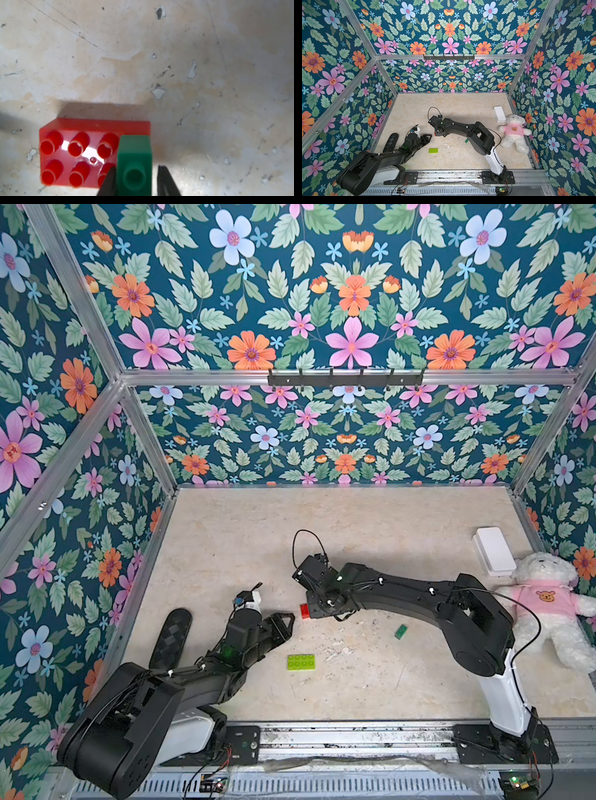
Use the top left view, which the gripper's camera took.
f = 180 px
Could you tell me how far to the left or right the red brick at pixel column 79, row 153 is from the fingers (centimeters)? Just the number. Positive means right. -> -2.9
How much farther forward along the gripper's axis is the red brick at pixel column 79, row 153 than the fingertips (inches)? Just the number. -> 0.3
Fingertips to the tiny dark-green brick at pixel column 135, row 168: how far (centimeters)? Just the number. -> 2.8
